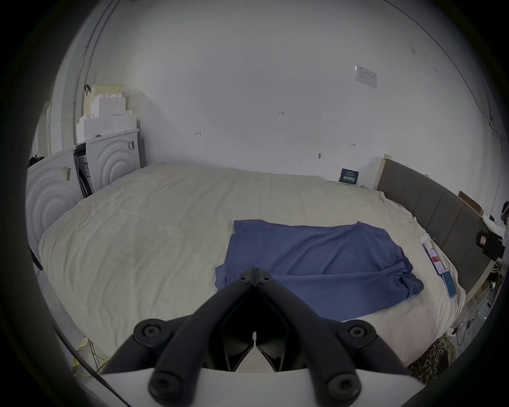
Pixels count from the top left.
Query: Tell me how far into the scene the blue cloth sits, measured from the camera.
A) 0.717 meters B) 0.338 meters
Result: B
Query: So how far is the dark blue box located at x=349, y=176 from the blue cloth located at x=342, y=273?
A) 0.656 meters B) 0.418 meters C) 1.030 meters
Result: C
